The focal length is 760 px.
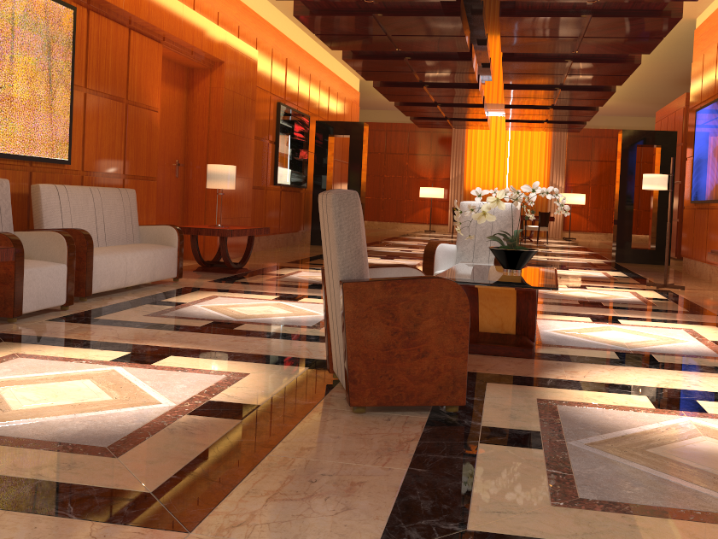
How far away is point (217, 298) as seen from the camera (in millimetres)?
6764

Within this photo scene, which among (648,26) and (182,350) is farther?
(648,26)

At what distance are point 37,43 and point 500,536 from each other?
594 cm

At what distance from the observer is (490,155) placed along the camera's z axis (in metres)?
25.6

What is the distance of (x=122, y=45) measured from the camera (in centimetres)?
789

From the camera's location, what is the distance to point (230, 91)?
415 inches

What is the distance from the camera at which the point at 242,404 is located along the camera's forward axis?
11.1 ft

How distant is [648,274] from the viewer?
11580mm

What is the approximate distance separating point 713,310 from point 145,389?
19.5ft

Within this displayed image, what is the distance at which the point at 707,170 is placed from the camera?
10.6 meters

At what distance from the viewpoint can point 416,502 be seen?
2364mm

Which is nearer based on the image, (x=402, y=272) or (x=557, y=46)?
(x=402, y=272)

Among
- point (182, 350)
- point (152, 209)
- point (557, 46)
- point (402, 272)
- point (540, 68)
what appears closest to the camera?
point (402, 272)

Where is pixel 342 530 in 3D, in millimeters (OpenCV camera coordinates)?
(-44, 721, 2153)

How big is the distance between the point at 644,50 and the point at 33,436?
10121mm

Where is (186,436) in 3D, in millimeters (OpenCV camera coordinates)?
(-646, 625, 2909)

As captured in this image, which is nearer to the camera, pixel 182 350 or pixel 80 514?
pixel 80 514

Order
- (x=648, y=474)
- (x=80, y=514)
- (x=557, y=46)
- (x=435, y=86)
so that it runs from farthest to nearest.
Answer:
(x=435, y=86) > (x=557, y=46) > (x=648, y=474) > (x=80, y=514)

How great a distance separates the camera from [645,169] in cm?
2472

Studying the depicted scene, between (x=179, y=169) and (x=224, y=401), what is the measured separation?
24.3ft

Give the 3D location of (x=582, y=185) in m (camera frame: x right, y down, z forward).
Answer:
(7.54, -2.82, 25.16)

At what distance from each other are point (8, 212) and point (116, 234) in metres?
1.74

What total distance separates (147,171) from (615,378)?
6118 millimetres
